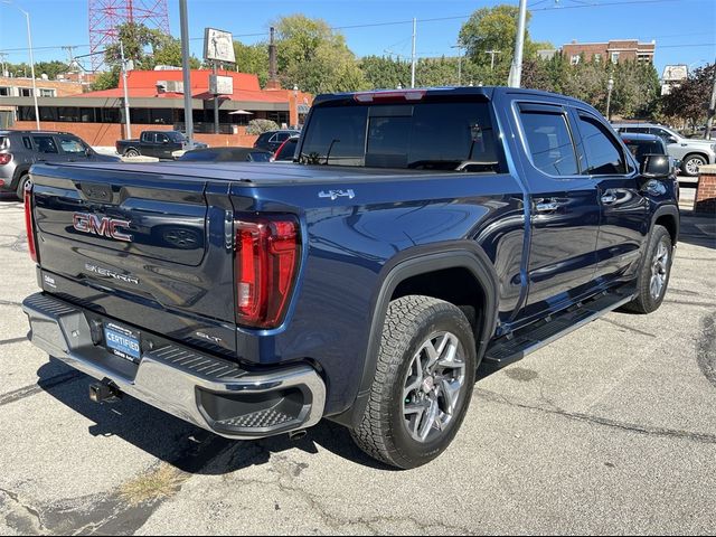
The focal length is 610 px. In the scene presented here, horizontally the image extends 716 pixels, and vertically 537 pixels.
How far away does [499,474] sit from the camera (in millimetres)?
3234

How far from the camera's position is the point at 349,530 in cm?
274

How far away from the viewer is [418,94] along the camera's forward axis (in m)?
4.21

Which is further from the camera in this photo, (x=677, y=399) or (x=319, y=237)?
(x=677, y=399)

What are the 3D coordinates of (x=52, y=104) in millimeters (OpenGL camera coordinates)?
(-24244, 12986, -48531)

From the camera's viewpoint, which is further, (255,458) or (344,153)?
(344,153)

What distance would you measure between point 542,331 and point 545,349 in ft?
3.70

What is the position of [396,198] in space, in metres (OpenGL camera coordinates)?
(0.18, 0.33, -2.91)

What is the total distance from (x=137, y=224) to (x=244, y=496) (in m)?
1.41

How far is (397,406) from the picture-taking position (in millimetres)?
2969

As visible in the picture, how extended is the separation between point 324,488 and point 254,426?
2.53ft

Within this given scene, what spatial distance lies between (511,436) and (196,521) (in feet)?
6.16

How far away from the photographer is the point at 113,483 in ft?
10.2

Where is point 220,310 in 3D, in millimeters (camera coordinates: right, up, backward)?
(-561, -172, -2508)

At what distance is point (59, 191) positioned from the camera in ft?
10.7

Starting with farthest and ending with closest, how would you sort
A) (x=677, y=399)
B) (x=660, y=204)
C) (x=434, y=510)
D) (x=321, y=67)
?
(x=321, y=67), (x=660, y=204), (x=677, y=399), (x=434, y=510)

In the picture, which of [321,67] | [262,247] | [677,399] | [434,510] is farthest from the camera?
[321,67]

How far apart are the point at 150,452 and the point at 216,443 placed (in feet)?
1.19

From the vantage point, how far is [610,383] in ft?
14.9

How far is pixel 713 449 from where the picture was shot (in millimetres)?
3555

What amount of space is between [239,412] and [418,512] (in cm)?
102

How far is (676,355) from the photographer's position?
5.16 meters

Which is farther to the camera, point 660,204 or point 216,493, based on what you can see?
point 660,204
